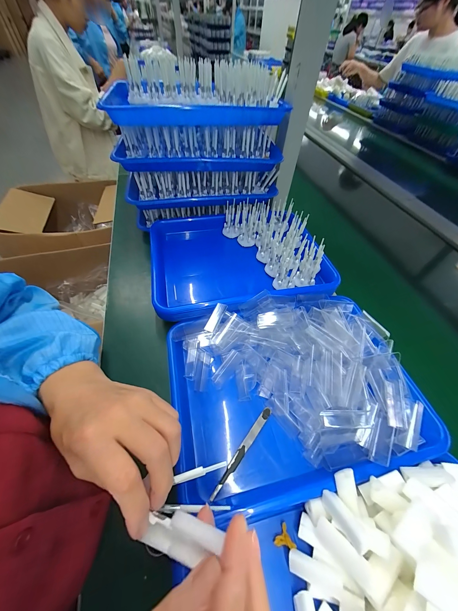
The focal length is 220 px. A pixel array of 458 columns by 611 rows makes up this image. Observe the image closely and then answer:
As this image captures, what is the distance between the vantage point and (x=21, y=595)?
0.15m

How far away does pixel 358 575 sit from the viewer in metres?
0.19

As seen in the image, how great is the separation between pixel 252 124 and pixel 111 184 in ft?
3.01

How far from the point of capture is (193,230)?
49.7cm

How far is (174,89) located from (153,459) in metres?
0.64

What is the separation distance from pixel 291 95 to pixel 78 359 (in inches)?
21.15

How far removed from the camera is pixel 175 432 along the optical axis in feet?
0.61

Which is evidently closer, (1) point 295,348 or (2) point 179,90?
(1) point 295,348

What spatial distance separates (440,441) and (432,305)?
1.10 metres

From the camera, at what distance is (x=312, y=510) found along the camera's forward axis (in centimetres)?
22.9

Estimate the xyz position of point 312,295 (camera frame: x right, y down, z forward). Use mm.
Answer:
(145, -17, 380)

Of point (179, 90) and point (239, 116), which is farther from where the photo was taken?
point (179, 90)

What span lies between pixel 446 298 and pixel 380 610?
1.26 meters

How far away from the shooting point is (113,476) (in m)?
0.15

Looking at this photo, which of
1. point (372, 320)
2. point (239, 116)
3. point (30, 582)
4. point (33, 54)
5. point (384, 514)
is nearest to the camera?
point (30, 582)

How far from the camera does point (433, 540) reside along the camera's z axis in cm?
17.7

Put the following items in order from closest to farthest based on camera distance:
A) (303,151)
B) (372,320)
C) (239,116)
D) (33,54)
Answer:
(372,320), (239,116), (33,54), (303,151)

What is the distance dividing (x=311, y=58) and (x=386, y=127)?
3.629 ft

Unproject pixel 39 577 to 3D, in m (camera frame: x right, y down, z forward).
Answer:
(-0.138, 0.198, 0.159)

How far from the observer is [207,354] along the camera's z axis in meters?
0.34

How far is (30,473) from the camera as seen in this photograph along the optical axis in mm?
168

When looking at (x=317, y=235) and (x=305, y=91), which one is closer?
(x=305, y=91)

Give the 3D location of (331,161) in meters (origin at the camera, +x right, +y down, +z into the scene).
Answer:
(0.717, -1.006, 1.532)
